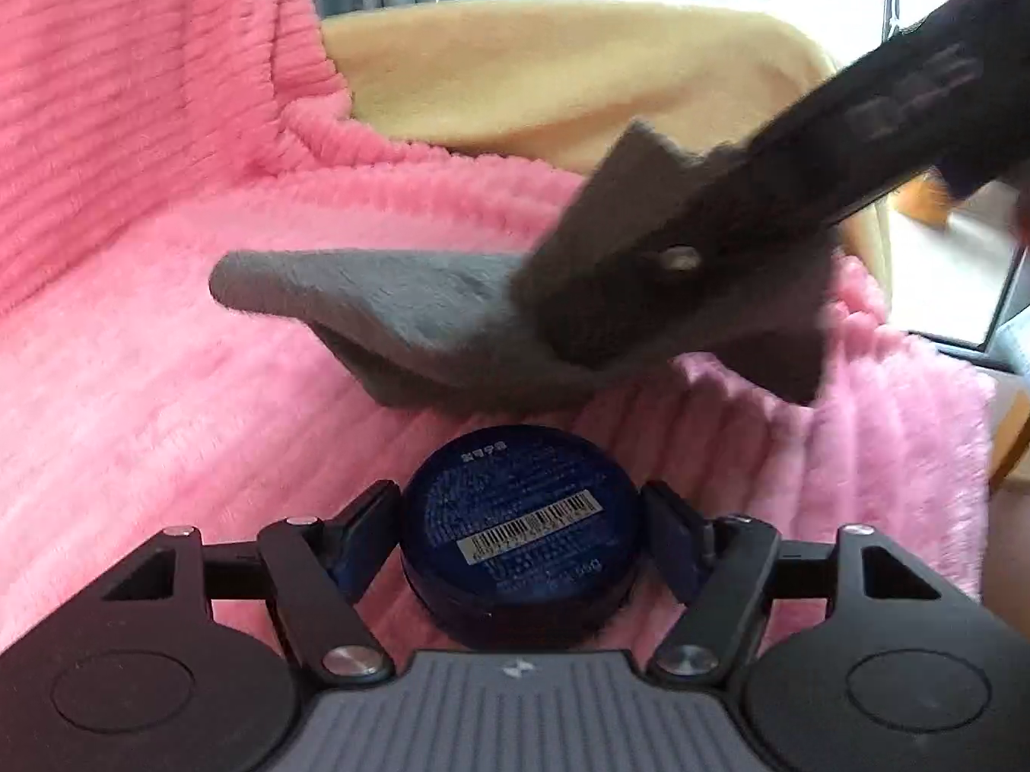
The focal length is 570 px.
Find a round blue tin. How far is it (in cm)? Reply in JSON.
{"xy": [519, 529], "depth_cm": 12.4}
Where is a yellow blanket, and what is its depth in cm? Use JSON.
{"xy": [560, 70], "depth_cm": 40.4}
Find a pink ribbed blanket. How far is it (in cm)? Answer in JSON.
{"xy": [103, 398], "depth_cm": 21.1}
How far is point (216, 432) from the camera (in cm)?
19.6
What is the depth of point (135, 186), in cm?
36.0
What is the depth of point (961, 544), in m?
0.130
